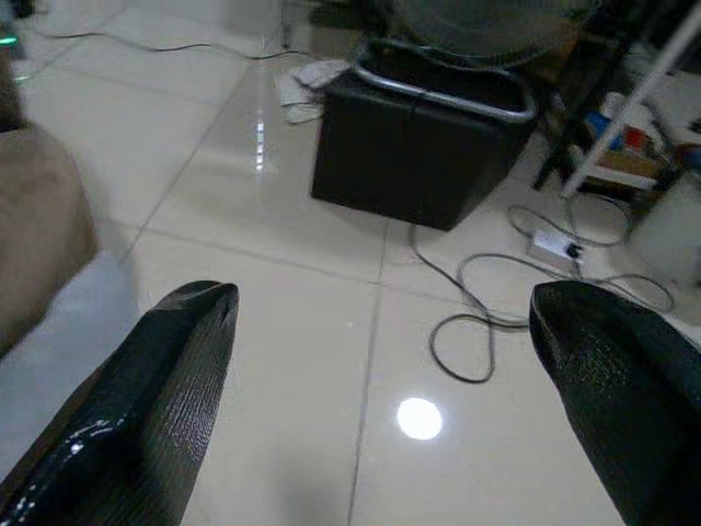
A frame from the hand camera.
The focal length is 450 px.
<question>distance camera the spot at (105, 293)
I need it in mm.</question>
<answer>508</answer>
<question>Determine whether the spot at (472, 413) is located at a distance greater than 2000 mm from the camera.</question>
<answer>nope</answer>
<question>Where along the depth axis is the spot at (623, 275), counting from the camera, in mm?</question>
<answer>1144</answer>
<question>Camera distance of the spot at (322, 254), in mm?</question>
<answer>1014</answer>
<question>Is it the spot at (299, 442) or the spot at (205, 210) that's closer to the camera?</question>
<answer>spot at (299, 442)</answer>
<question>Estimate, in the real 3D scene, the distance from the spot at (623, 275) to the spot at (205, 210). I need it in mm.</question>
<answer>1057</answer>
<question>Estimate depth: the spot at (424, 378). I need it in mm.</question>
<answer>871</answer>
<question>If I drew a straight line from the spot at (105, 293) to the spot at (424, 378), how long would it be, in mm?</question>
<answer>591</answer>
